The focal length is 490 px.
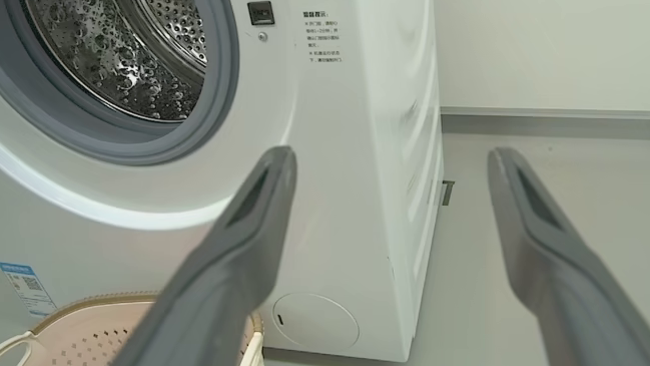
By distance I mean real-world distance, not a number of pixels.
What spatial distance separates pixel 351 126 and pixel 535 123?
748 millimetres

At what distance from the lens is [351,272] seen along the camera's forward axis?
0.522m

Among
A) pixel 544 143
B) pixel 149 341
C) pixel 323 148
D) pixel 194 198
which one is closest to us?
pixel 149 341

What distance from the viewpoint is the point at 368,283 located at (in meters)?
0.523

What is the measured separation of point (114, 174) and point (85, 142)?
0.152 feet

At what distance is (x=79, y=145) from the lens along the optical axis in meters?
0.568

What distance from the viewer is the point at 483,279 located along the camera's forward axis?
689 millimetres

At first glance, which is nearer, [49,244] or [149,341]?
[149,341]

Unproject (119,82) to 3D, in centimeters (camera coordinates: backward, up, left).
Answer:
(-61.6, 12.4, 25.1)

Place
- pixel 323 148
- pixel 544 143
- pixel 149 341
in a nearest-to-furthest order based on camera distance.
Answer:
pixel 149 341 → pixel 323 148 → pixel 544 143

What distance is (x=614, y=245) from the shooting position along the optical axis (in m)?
0.684

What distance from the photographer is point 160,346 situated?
68 millimetres

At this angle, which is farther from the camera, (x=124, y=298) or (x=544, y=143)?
(x=544, y=143)

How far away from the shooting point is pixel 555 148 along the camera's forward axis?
93.8 centimetres

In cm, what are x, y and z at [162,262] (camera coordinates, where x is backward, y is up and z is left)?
(-59.6, -9.2, 18.9)

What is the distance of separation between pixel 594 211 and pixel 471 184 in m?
0.222

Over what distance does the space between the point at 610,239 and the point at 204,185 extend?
58.4 cm

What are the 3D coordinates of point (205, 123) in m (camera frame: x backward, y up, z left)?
(-0.502, 0.060, 0.120)

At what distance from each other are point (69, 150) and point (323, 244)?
31.5cm

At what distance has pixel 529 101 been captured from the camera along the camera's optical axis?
37.06 inches

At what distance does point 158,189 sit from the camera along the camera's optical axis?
1.858 feet

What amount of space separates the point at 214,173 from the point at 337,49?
0.208 m

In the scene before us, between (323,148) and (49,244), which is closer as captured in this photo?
(323,148)
